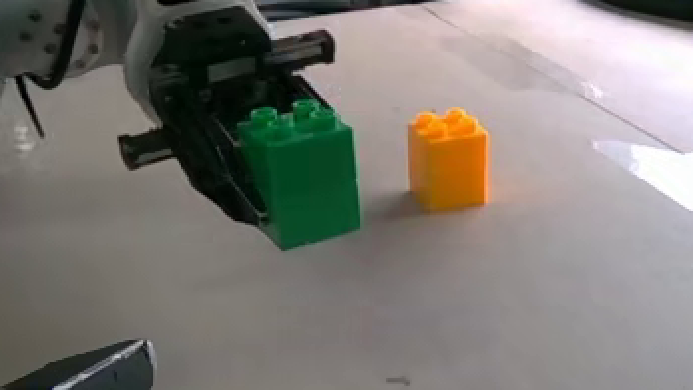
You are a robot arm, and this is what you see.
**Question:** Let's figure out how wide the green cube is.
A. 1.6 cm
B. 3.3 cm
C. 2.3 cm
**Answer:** B.

